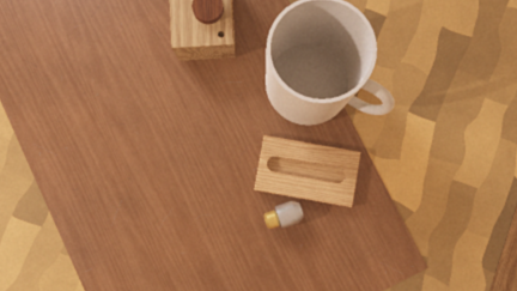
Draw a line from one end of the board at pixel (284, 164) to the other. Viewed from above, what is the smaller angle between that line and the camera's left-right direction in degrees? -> ~10 deg
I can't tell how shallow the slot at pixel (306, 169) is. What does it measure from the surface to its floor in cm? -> ~0.8 centimeters
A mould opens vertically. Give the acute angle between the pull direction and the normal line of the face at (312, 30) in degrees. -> ~90 deg
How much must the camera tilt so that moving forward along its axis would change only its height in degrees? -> ~7 deg
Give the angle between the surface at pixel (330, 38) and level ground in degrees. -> ~90 deg
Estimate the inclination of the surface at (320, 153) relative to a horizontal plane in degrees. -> ~0 deg
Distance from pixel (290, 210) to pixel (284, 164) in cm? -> ~5.2 centimeters
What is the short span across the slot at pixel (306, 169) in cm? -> ~1.7 centimeters
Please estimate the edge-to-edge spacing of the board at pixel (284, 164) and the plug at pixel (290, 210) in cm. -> ~0.5 centimeters
